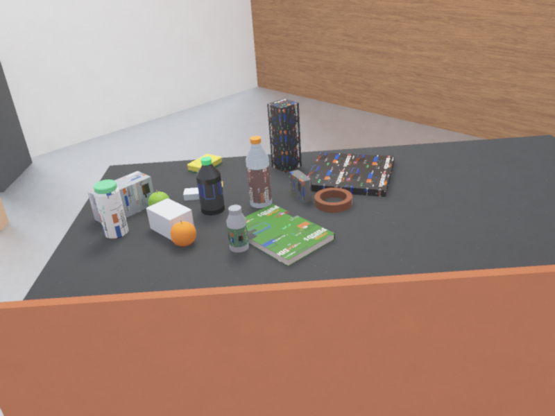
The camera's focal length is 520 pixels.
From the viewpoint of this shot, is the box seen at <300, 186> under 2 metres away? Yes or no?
Yes

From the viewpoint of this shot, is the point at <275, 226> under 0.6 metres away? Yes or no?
No

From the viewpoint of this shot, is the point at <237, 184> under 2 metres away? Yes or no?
Yes

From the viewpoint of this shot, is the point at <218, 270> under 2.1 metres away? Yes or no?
Yes

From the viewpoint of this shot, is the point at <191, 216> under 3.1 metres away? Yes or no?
Yes

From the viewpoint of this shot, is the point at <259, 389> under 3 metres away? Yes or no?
Yes

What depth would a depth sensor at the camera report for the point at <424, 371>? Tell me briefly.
Estimated at 1.04 metres.

